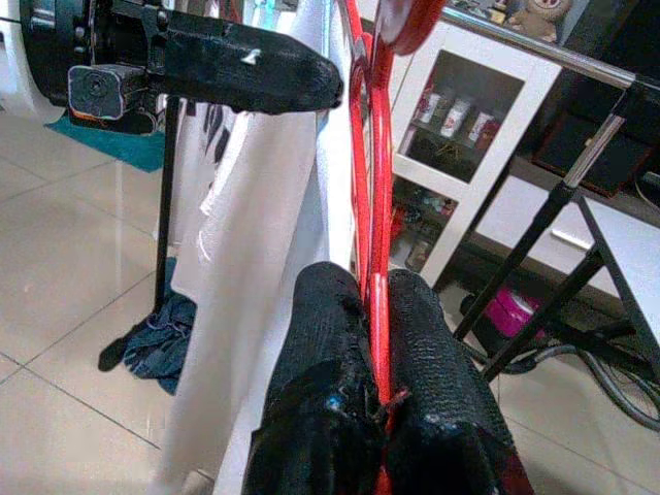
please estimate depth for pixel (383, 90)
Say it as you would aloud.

Nine centimetres.

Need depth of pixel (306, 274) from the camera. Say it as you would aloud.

Nine centimetres.

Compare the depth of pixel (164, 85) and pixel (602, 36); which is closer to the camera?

Pixel (164, 85).

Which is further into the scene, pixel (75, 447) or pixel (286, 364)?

Pixel (75, 447).

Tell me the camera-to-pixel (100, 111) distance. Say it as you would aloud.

Fourteen centimetres.

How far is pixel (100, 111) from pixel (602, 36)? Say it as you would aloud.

One hundred thirty centimetres.

